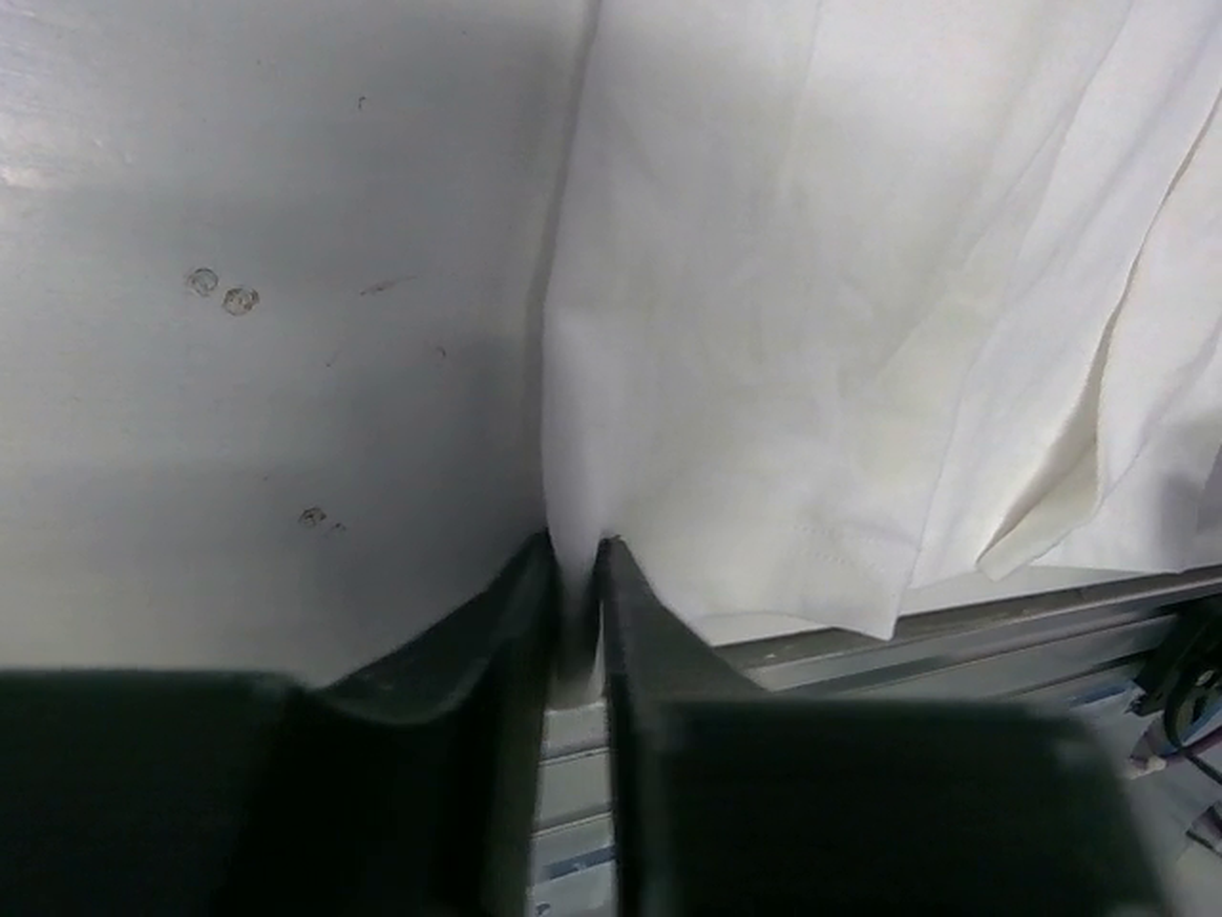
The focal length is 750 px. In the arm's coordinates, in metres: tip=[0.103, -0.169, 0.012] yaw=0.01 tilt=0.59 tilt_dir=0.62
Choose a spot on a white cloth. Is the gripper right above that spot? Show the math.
White cloth: pixel (871, 352)
Going straight down, the gripper lands at: (577, 551)
Offset right in the picture: about 0.074 m
Offset up in the picture: about 0.027 m
Picture right, in the arm's axes = (cos(yaw), sin(yaw)) = (cos(0.01), sin(0.01)) = (1.000, 0.010)
Picture up, in the arm's axes = (-sin(yaw), cos(yaw)) = (-0.010, 1.000)
Move = offset right * picture right + offset up * picture up = 0.074 * (1.000, 0.010) + 0.027 * (-0.010, 1.000) = (0.074, 0.028) m
New position = tip + move = (0.103, -0.169) + (0.074, 0.028) = (0.177, -0.141) m
Length of the move = sqrt(0.074^2 + 0.028^2) = 0.079 m
Lined up (within 0.02 m)? 0.079 >= 0.02, so no
